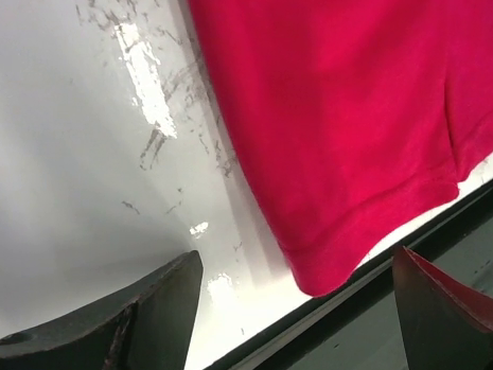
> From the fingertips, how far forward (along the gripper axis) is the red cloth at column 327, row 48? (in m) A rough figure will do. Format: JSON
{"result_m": 0.06}
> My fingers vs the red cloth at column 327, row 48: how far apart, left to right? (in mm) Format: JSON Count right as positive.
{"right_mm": 12}
